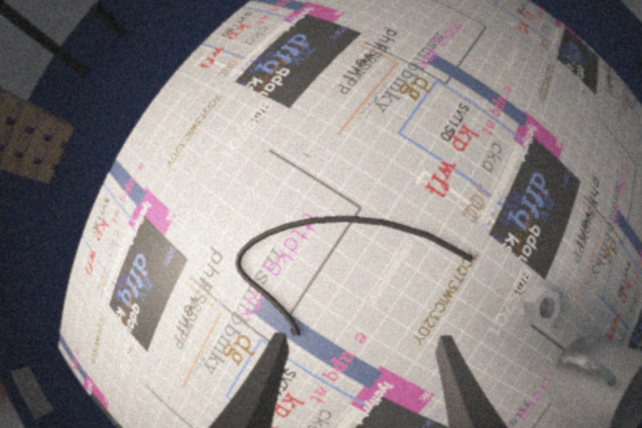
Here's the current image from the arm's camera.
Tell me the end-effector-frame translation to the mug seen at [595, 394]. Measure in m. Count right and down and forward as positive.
(0.201, 0.096, -0.002)

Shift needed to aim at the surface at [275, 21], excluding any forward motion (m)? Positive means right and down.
(-0.106, -0.215)

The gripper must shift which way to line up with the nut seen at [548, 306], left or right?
right

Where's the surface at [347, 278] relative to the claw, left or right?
left

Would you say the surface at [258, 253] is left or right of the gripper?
left

